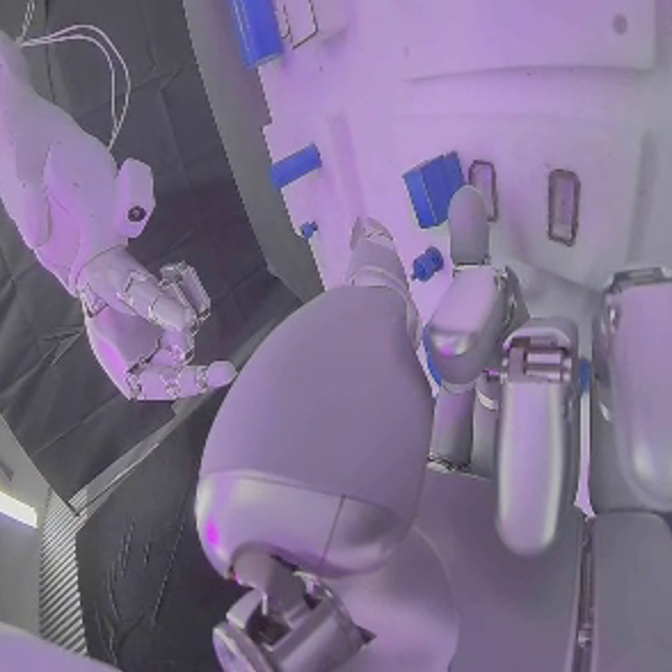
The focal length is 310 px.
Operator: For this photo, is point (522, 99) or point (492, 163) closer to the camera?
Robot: That's point (522, 99).
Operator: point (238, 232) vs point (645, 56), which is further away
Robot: I think point (238, 232).
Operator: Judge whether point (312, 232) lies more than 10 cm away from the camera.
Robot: Yes.
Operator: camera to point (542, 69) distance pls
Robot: Depth: 7.1 cm.
